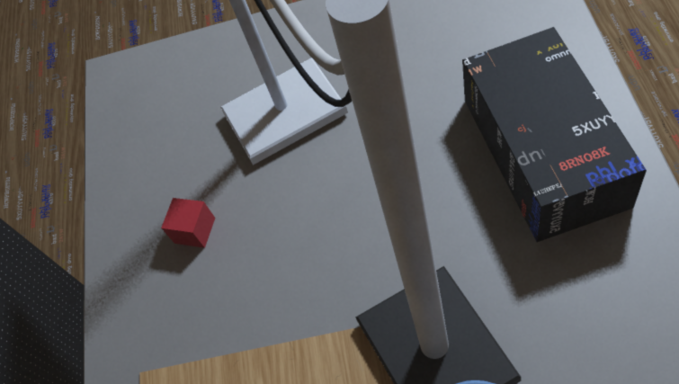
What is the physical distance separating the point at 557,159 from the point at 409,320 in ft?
0.575

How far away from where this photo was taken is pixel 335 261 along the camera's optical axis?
0.643m

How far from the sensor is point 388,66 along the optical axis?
0.269 m

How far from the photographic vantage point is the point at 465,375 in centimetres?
55.5

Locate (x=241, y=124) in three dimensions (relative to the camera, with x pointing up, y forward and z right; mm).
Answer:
(67, 719, -97)

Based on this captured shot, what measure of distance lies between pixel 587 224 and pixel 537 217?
0.060 meters

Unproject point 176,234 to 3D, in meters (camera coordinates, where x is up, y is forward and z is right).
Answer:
(-0.039, 0.660, -0.149)

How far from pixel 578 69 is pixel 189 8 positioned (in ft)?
5.266

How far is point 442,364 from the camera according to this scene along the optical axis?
1.844 feet

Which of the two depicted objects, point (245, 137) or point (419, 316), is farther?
point (245, 137)

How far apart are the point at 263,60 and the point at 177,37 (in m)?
0.209

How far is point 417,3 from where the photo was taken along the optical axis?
779mm

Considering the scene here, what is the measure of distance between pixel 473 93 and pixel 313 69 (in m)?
0.173

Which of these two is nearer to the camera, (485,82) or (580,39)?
(485,82)

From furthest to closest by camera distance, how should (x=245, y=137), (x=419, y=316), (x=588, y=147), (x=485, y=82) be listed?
(x=245, y=137)
(x=485, y=82)
(x=588, y=147)
(x=419, y=316)

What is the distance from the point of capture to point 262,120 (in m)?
0.717

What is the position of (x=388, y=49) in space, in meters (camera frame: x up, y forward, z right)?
(0.051, 0.263, 0.018)

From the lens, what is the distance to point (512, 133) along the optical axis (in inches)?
23.68

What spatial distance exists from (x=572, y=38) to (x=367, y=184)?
25.3 cm

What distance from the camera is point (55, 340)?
3.761 feet

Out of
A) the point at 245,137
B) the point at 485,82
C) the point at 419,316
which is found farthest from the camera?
the point at 245,137

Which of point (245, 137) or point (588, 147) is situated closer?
point (588, 147)

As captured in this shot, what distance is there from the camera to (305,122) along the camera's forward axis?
2.313ft
